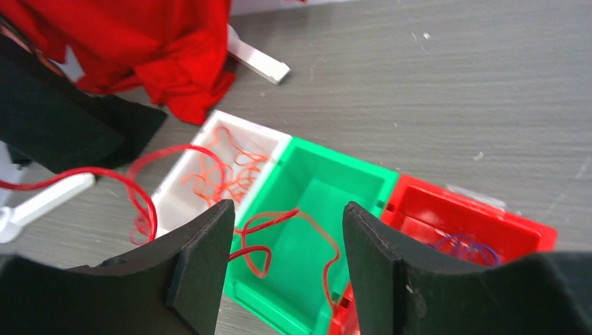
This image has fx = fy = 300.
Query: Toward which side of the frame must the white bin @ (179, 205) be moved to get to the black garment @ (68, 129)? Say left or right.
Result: left
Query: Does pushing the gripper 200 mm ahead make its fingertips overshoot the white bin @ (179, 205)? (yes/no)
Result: Yes
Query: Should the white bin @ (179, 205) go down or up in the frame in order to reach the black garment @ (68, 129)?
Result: up
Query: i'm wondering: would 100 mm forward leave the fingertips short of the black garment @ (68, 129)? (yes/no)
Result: Yes
